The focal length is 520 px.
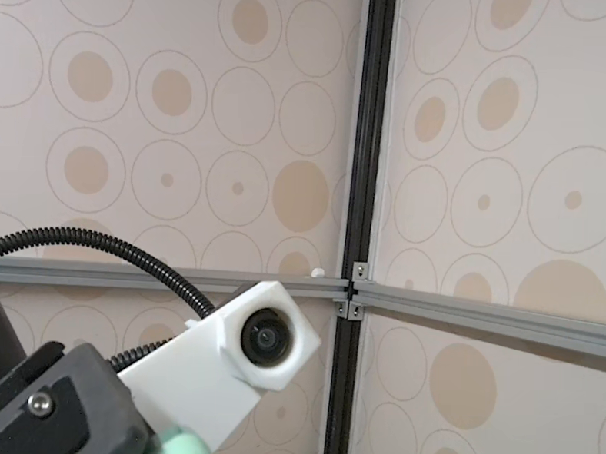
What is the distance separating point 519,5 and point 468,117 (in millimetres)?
125

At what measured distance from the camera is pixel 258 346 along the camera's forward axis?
194mm

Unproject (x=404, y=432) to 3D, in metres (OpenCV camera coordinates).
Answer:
(0.147, 0.290, 0.776)

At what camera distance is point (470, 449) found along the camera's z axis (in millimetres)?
682

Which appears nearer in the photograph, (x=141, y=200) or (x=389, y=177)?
(x=141, y=200)

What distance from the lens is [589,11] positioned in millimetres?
638

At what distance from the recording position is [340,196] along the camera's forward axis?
893 millimetres

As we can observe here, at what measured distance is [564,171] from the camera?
63.3 cm

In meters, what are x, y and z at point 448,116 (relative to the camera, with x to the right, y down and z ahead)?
(0.189, -0.133, 0.782)

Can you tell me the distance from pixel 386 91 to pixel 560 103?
0.975 ft

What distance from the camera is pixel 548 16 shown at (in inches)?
26.60

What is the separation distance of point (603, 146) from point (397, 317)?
333mm

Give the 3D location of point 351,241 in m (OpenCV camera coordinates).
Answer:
(0.071, 0.029, 0.882)

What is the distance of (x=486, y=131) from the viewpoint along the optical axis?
72.7cm

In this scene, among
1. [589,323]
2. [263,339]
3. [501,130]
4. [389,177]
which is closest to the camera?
[263,339]

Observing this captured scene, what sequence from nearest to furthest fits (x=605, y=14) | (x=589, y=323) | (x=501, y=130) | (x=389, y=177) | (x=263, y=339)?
(x=263, y=339)
(x=589, y=323)
(x=605, y=14)
(x=501, y=130)
(x=389, y=177)

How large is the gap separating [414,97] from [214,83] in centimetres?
29.8

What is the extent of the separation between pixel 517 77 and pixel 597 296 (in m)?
0.26

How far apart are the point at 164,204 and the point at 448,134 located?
0.40 meters

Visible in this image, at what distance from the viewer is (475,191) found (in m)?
0.73

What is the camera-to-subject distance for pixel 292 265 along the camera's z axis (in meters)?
0.84

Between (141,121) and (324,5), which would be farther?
(324,5)

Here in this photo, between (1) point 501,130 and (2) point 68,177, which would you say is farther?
(1) point 501,130
